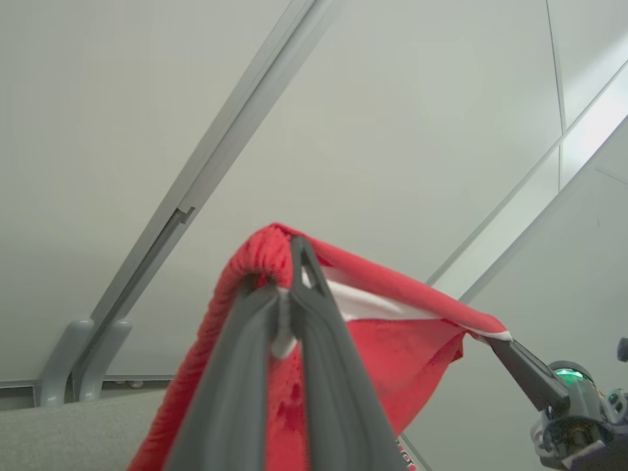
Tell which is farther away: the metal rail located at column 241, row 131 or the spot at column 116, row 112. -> The metal rail located at column 241, row 131, it's more distant.
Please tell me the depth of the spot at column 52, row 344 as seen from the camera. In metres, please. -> It's about 0.520 m away.
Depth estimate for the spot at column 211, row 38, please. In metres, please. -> Somewhere near 0.382 m.
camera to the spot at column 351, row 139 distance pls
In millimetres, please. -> The spot at column 351, row 139 sits about 612 mm away.
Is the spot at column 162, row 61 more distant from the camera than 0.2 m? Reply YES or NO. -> YES
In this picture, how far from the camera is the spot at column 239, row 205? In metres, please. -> Roughly 0.567 m from the viewpoint.
